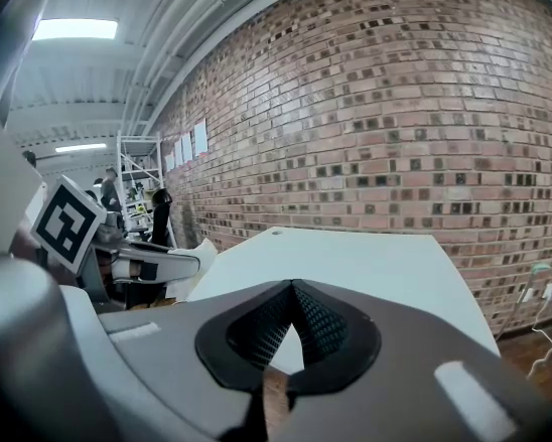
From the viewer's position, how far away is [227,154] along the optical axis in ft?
3.363

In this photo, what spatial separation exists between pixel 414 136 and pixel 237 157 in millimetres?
995

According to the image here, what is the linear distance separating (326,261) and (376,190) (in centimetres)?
37.0

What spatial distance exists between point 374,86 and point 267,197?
0.789 metres

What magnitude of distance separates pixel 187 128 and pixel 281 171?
1294 mm

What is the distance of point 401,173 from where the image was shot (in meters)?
0.466

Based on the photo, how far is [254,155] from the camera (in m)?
0.879

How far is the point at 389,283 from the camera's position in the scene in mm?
299

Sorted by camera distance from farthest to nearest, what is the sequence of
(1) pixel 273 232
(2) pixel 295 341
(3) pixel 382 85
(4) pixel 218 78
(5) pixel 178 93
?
(5) pixel 178 93 > (4) pixel 218 78 > (1) pixel 273 232 > (3) pixel 382 85 > (2) pixel 295 341

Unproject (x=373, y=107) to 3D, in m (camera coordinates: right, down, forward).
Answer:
(0.393, -0.465, 0.447)

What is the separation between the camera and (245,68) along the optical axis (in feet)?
2.447

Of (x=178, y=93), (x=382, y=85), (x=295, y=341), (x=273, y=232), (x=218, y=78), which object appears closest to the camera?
(x=295, y=341)

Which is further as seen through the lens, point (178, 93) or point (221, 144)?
point (178, 93)

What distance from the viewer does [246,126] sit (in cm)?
85.8

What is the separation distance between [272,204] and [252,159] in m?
0.313

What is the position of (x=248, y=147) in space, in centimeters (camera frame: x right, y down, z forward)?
(-18.2, -46.0, 88.9)

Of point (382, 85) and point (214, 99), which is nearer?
point (382, 85)

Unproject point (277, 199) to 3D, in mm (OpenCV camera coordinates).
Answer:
(8, -121, 859)

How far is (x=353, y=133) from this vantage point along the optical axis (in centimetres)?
53.1

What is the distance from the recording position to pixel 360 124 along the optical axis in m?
0.502

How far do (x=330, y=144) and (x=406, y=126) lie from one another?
332 mm

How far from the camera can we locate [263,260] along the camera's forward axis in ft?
1.764

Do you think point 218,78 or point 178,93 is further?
point 178,93
